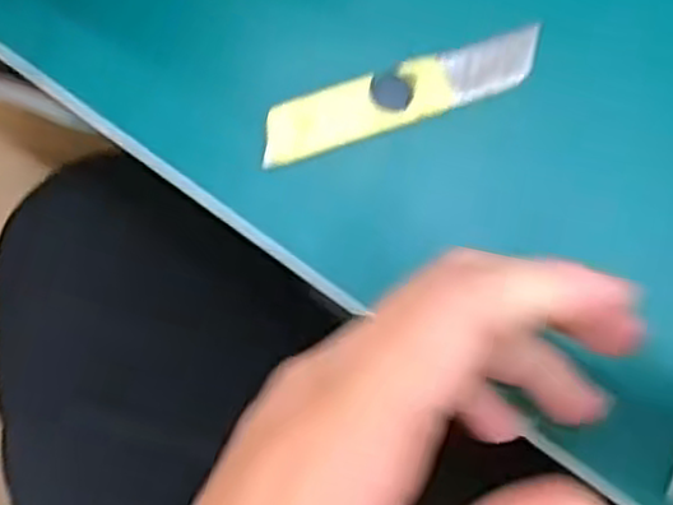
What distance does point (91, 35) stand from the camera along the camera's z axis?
32.3 cm

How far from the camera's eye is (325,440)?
18.7 centimetres

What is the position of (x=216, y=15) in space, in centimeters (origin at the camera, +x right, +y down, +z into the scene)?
(-4.4, -8.6, 32.7)

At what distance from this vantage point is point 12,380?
53.0cm

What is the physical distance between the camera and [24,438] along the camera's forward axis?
0.522 metres

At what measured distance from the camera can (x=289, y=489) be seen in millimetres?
188

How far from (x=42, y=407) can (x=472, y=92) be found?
33.7cm

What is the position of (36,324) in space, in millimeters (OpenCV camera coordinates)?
(-169, 39, 533)

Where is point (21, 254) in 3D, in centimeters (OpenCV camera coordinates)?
(-17.9, 0.0, 53.3)

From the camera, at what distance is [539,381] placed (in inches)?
9.31

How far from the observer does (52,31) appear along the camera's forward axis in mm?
321

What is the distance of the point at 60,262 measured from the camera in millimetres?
536

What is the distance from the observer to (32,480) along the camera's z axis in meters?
0.524
